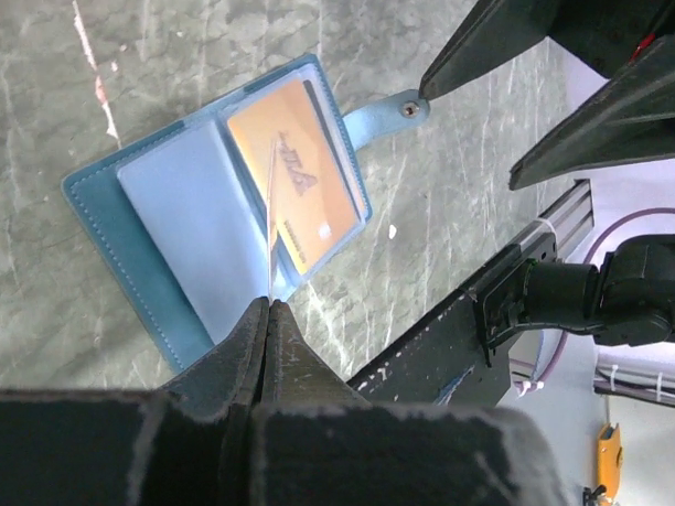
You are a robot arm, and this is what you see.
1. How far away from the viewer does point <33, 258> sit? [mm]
158 millimeters
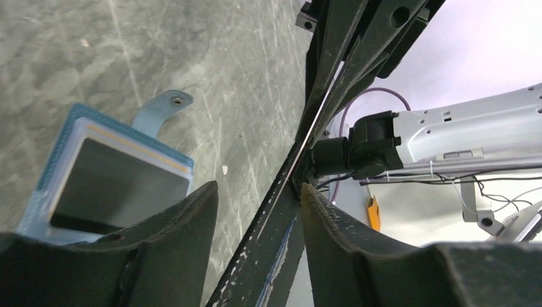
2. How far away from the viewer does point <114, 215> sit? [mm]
175 millimeters
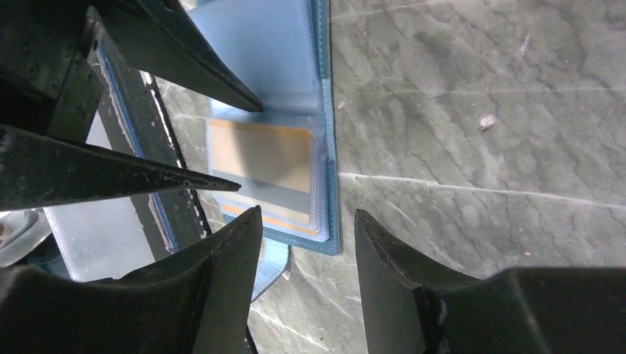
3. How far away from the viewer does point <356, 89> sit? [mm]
158 millimeters
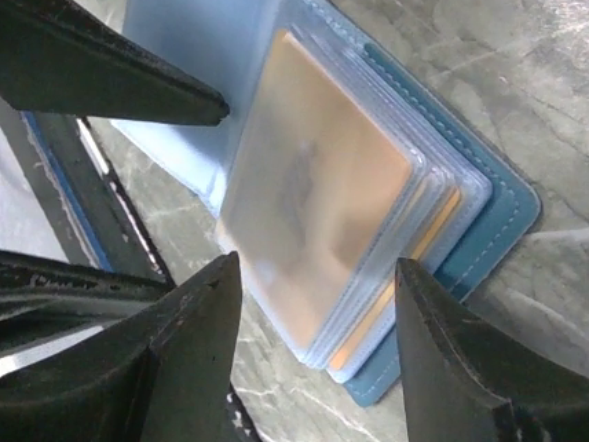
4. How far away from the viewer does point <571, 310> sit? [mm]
127 millimeters
